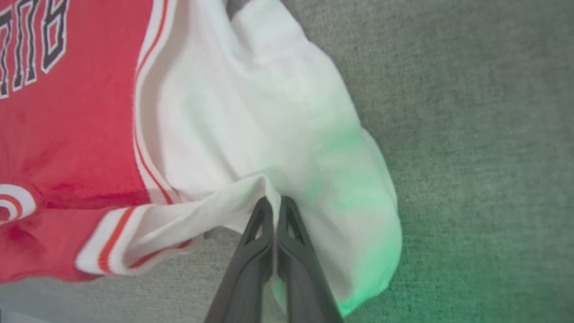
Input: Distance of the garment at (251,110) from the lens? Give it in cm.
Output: 9.3 centimeters
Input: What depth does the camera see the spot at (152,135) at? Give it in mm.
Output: 112 millimeters
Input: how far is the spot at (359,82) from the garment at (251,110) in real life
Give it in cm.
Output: 3.8 centimeters
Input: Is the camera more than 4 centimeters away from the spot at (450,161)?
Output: yes
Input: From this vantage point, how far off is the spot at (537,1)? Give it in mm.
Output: 70 millimeters
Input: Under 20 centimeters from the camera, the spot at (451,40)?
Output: yes
